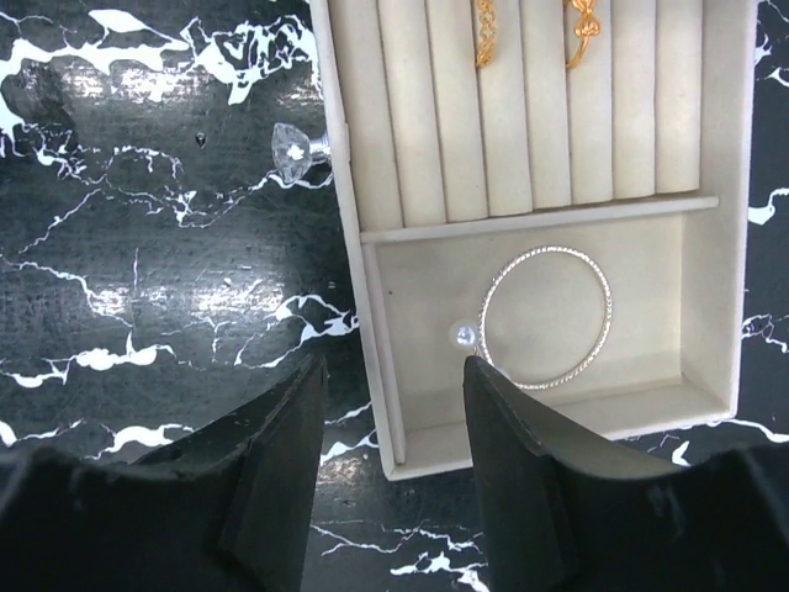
Along the approach direction, how far must the gripper still advance to reach the cream drawer box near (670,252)?
A) 1.3 inches
B) 3.4 inches
C) 2.1 inches
D) 0.8 inches
-> C)
Verify: TCP axis passes within 2 inches of the cream drawer box.
A) No
B) Yes
-> A)
